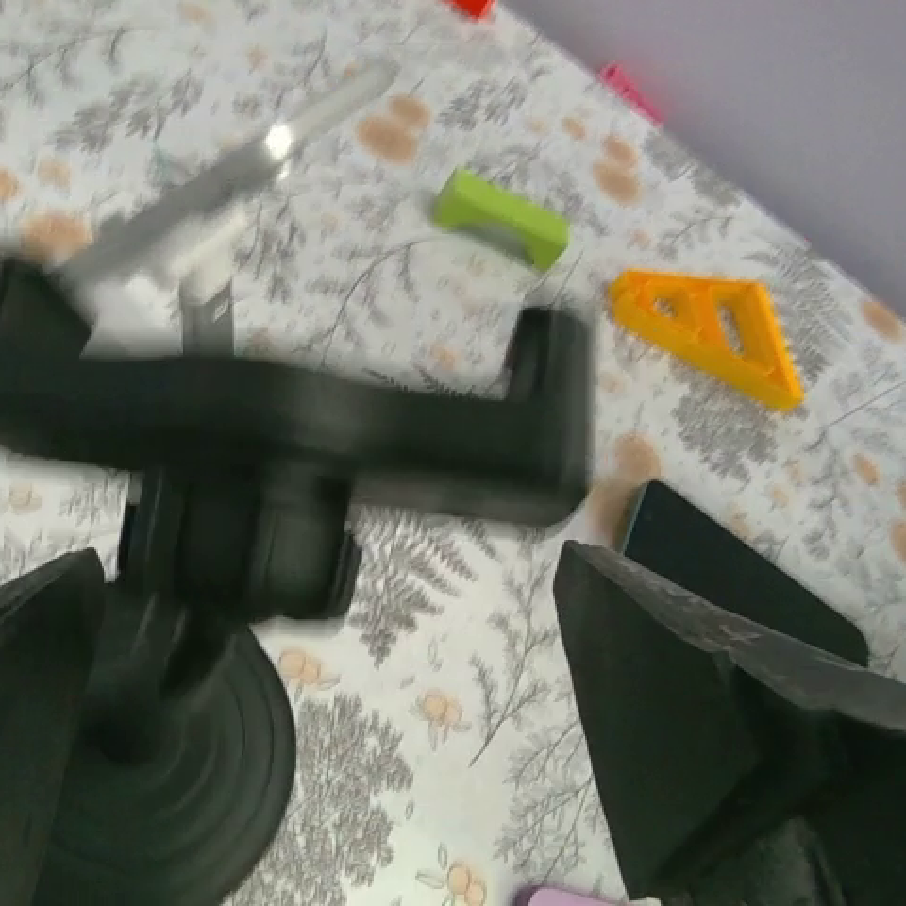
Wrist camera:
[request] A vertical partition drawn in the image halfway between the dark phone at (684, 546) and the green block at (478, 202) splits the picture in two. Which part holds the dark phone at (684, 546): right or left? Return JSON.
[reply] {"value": "right"}
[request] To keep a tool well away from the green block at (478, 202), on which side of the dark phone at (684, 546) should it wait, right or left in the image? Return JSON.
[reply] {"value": "right"}
